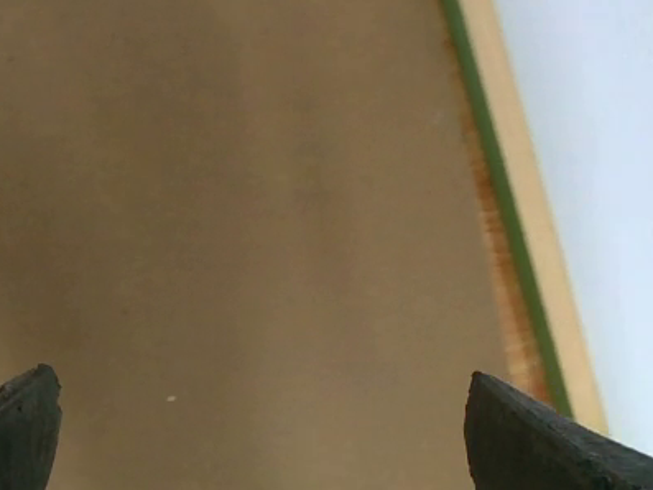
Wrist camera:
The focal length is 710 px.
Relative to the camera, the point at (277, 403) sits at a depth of 30 centimeters.
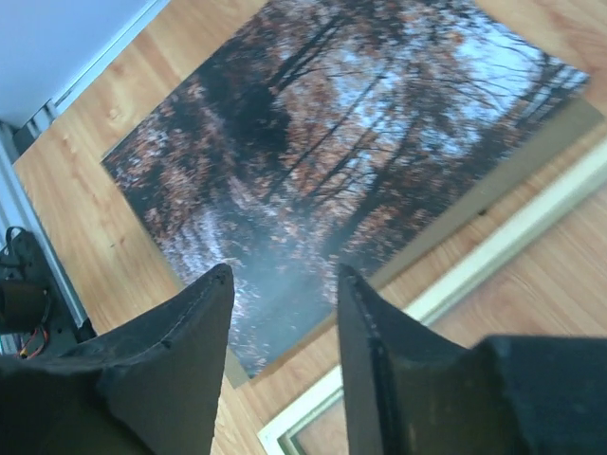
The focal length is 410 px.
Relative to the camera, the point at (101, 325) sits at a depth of 46 centimeters.
